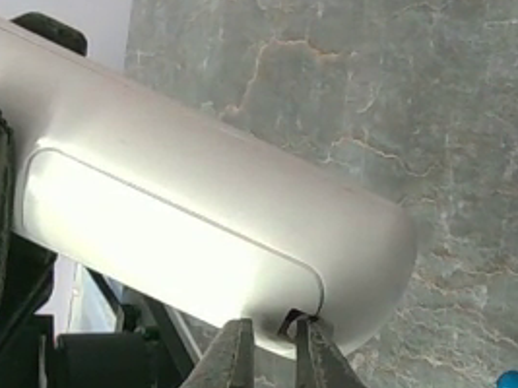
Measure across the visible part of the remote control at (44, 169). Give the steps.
Actual span ≈ 3.6 cm
Edge pixels: (16, 229), (95, 63)
Span in pixels = sqrt((95 - 16)^2 + (229 - 63)^2) = 184 px
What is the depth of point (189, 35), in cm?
46.9
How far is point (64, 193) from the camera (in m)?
0.138
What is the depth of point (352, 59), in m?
0.288
